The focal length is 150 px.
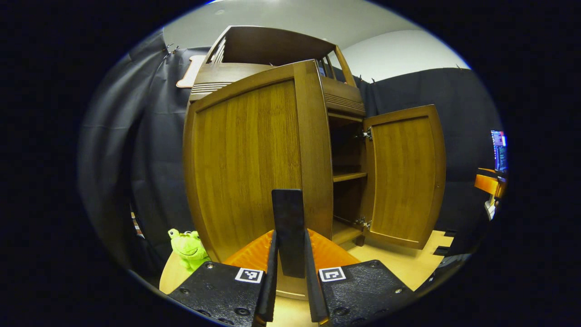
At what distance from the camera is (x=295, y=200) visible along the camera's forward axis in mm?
113

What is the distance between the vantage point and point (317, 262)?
0.233 ft

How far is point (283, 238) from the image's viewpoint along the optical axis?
10.9 cm

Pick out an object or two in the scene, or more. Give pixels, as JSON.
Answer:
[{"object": "green frog plush", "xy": [188, 247]}, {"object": "orange seat", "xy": [488, 184]}, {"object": "screen", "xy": [498, 150]}]
